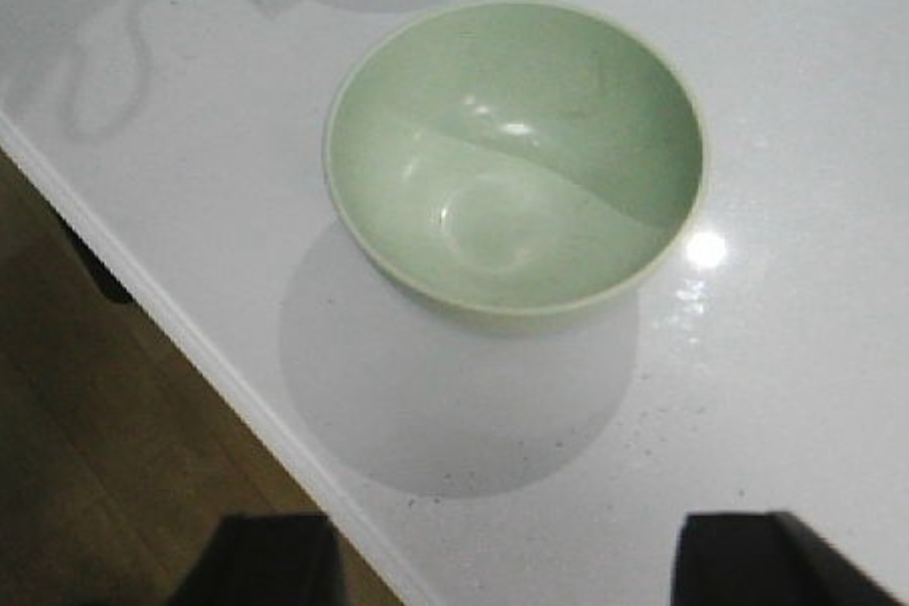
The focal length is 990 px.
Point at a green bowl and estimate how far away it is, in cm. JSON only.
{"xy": [516, 155], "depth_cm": 38.9}
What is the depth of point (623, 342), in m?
0.375
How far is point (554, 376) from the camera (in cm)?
36.8
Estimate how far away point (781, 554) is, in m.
0.101
